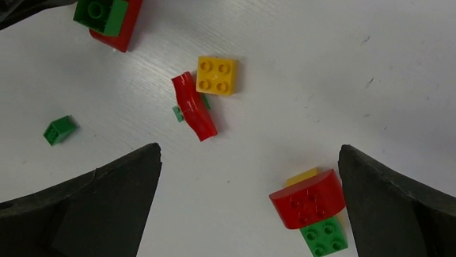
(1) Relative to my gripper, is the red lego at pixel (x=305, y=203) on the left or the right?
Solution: Right.
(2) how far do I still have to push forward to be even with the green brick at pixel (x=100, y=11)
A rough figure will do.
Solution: Approx. 15 centimetres.
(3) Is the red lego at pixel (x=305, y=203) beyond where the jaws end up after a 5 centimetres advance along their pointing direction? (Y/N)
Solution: N.
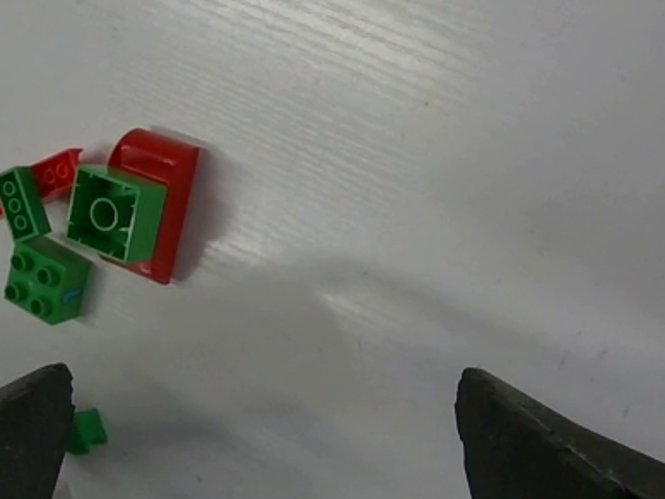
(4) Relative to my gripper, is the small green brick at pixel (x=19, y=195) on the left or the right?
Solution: Left.
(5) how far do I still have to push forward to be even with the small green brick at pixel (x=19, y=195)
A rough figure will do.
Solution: Approx. 15 centimetres.
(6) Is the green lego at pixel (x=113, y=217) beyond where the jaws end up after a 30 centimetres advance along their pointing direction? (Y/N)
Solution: N.
